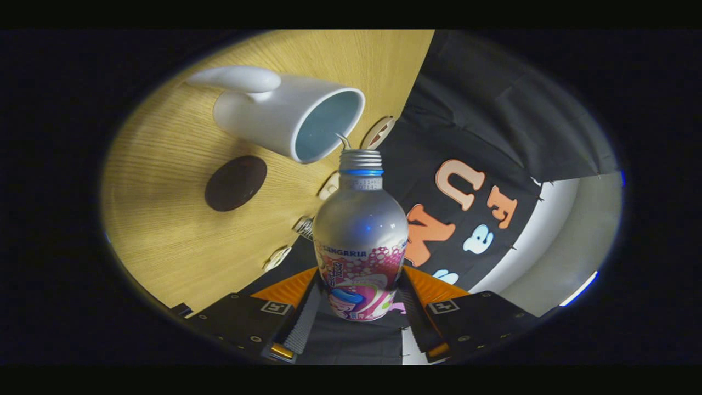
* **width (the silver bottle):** 62 millimetres
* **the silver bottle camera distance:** 98 millimetres
